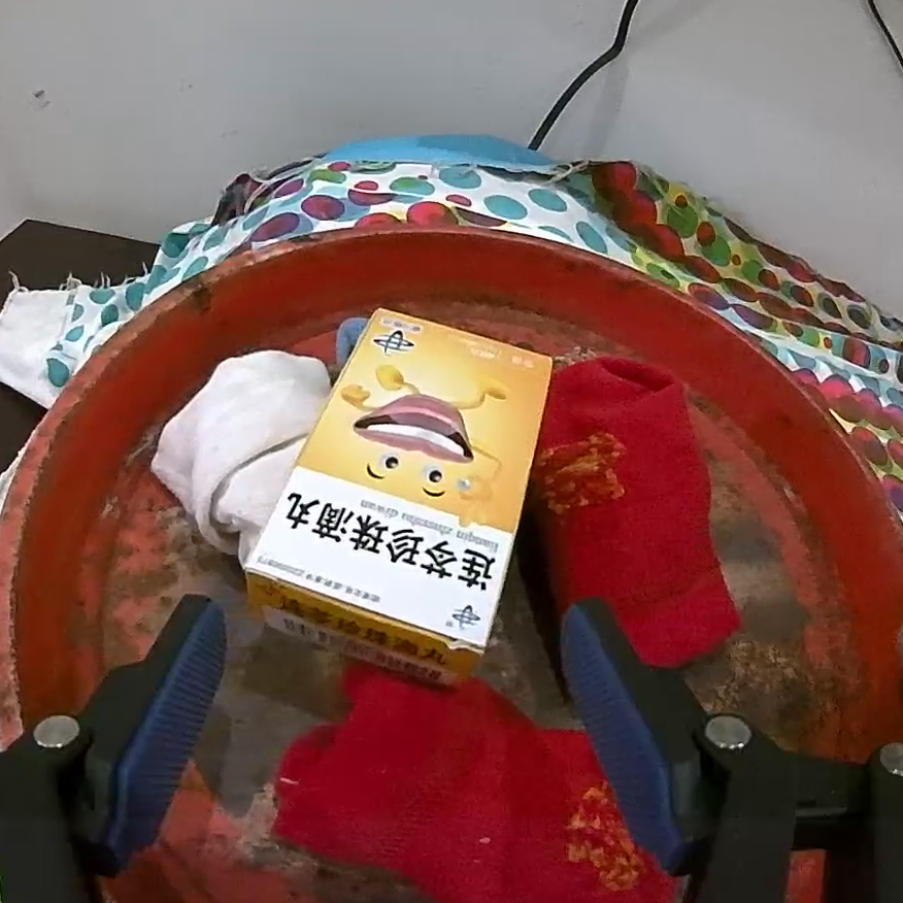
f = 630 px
Query: Compared to 8 centimetres, is the yellow box wider?
Result: no
